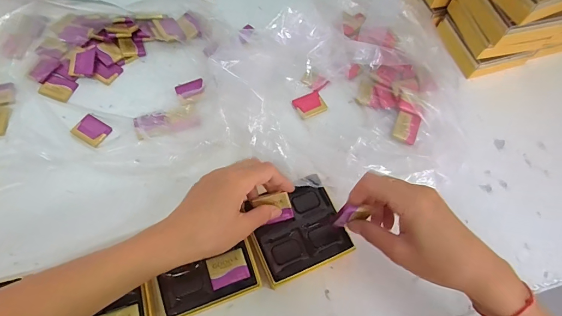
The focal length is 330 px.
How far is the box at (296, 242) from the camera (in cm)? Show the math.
Edges: (255, 249), (336, 211)
Actual size ≈ 9.9 cm
Size in the image = √((336 - 255)² + (249 - 211)²) = 89 px
Depth = focal length · actual size / size in the image = 330 · 9.9 / 89 = 36.7 cm
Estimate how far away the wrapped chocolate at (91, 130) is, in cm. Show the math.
Edges: (78, 122), (105, 139)
Actual size ≈ 4.0 cm
Size in the image = √((105 - 78)² + (139 - 122)²) = 32 px
Depth = focal length · actual size / size in the image = 330 · 4.0 / 32 = 41.2 cm
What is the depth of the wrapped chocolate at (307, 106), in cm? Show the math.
Edges: (296, 110), (323, 99)
Actual size ≈ 3.9 cm
Size in the image = √((323 - 296)² + (110 - 99)²) = 29 px
Depth = focal length · actual size / size in the image = 330 · 3.9 / 29 = 44.4 cm
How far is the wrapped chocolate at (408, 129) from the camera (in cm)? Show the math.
Edges: (410, 113), (402, 142)
Actual size ≈ 4.0 cm
Size in the image = √((410 - 402)² + (142 - 113)²) = 30 px
Depth = focal length · actual size / size in the image = 330 · 4.0 / 30 = 44.0 cm
